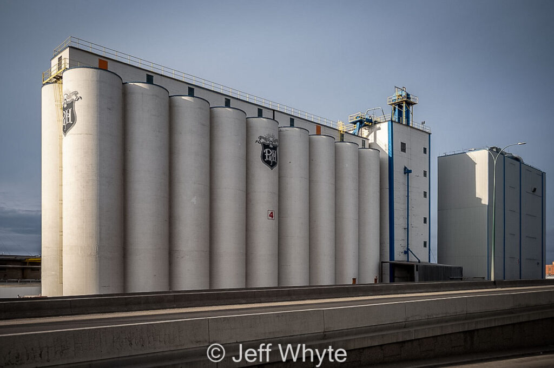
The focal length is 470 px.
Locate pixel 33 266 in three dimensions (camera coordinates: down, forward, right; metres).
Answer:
(10.67, 61.19, -31.55)

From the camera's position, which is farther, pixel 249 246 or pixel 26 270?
pixel 26 270

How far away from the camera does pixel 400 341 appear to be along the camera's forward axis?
1480 centimetres

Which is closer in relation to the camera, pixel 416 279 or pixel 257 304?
pixel 257 304

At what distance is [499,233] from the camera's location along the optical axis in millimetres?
57656

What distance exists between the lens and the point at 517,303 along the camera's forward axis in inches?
796

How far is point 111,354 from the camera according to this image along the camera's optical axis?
32.1 feet

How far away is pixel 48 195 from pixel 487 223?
4719cm

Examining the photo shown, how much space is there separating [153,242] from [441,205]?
42586 millimetres

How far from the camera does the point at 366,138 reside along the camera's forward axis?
53969 millimetres

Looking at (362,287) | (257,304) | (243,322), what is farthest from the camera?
(362,287)

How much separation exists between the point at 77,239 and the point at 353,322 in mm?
19603

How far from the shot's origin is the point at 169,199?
32.0m

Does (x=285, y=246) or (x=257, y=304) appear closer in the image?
(x=257, y=304)

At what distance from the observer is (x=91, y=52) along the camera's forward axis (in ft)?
109

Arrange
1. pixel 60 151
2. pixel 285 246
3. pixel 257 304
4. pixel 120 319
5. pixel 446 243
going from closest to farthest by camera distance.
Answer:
pixel 120 319 < pixel 257 304 < pixel 60 151 < pixel 285 246 < pixel 446 243

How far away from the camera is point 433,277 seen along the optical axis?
4900 centimetres

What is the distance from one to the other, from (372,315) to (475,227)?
47.3 meters

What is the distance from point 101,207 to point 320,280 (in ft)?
65.7

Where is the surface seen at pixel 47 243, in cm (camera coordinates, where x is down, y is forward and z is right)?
(388, 3050, -1485)

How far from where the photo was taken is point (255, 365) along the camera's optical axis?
11.5 meters

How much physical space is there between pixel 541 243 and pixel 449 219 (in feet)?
65.7

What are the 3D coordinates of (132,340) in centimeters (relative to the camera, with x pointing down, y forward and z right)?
(335, 1007, -309)
